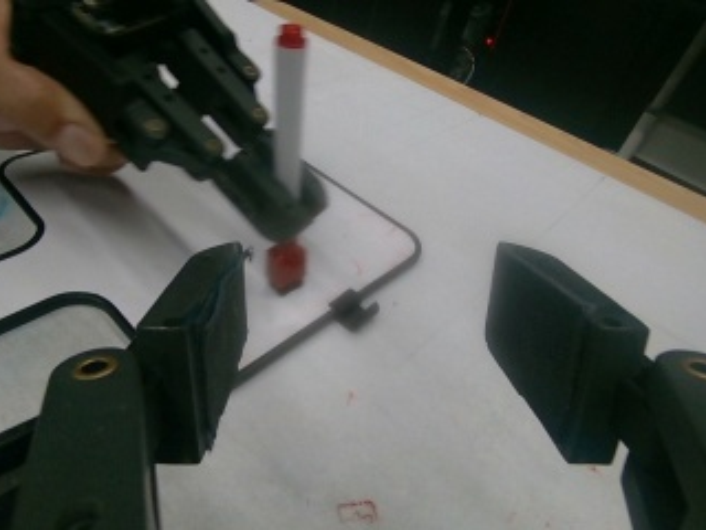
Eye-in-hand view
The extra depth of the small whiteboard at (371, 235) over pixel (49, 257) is 5.9 cm.
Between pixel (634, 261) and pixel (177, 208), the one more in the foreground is pixel (177, 208).
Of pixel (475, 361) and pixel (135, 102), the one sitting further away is pixel (475, 361).
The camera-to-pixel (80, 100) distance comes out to 17.3 cm.
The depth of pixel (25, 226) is 23.6 cm.
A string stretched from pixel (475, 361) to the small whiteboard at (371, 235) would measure 9.3 cm.
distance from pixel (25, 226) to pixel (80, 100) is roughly 10.0 cm
